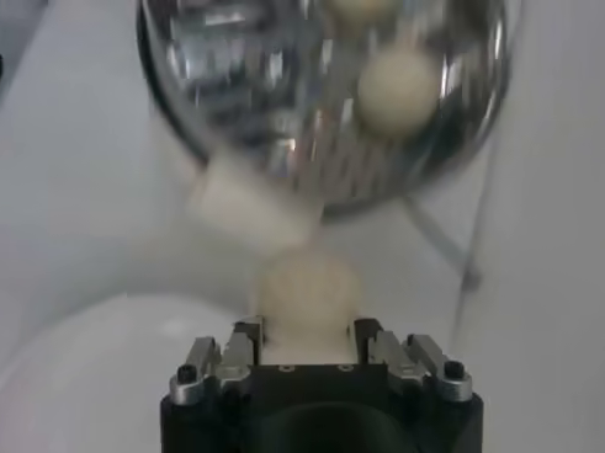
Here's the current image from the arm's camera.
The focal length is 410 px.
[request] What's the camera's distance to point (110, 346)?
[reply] 40.2 centimeters
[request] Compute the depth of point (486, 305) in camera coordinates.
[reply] 53.1 centimeters
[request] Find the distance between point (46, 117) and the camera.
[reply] 41.2 centimeters
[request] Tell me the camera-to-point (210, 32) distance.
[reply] 32.9 centimeters
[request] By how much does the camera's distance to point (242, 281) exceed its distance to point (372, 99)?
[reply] 10.1 centimeters
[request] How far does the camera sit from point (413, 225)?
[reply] 54.7 centimeters
